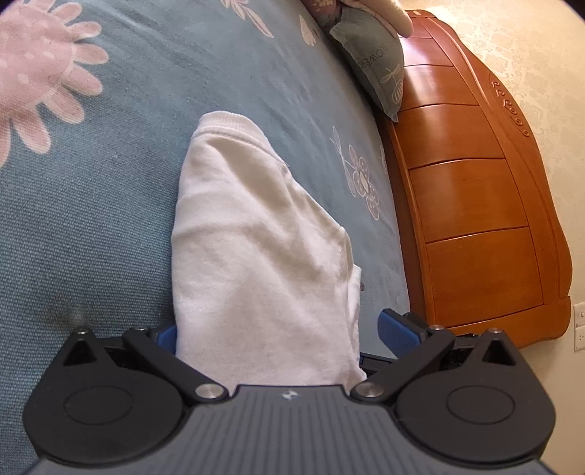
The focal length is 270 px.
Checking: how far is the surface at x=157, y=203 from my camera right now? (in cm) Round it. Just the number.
13
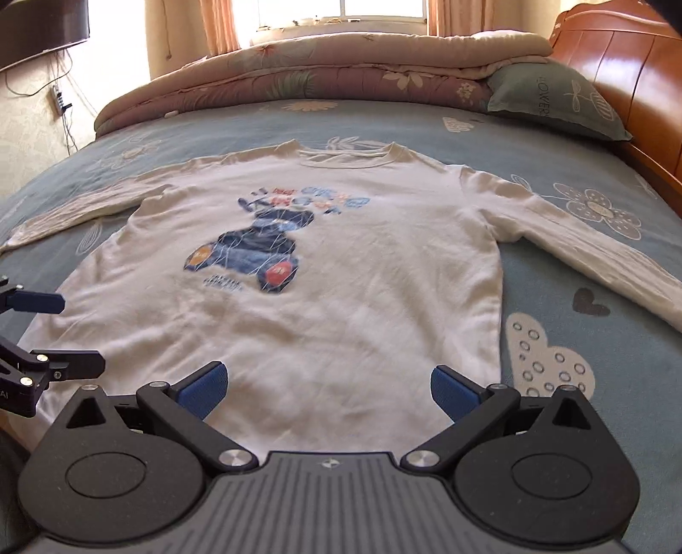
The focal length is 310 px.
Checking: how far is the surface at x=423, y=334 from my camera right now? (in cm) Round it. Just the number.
19
